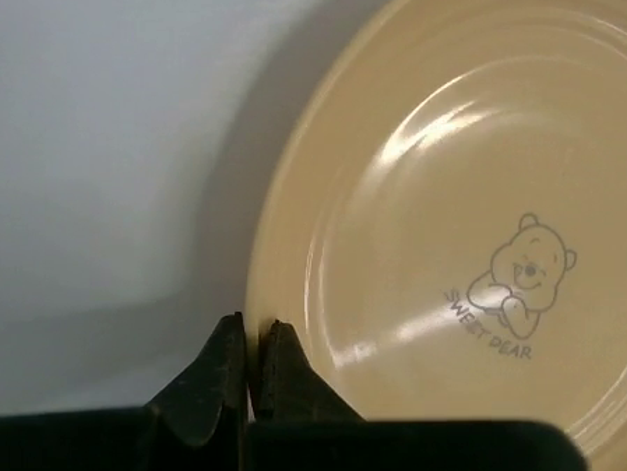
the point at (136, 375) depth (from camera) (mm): 150
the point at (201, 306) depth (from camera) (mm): 153
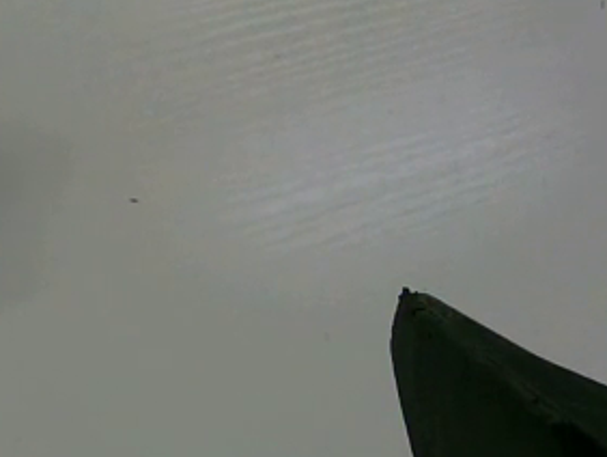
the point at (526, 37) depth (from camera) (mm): 313
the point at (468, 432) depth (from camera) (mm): 117
